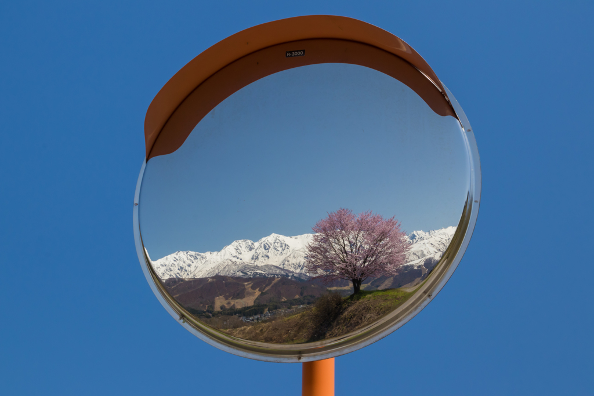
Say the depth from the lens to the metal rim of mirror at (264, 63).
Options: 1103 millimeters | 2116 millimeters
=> 1103 millimeters
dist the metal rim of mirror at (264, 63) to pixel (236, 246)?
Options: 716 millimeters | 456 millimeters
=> 456 millimeters
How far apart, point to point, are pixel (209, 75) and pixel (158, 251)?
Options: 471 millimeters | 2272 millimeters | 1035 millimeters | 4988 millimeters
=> 471 millimeters
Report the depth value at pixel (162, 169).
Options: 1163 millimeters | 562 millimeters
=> 1163 millimeters
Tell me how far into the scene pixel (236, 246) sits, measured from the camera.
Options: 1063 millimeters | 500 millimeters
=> 1063 millimeters
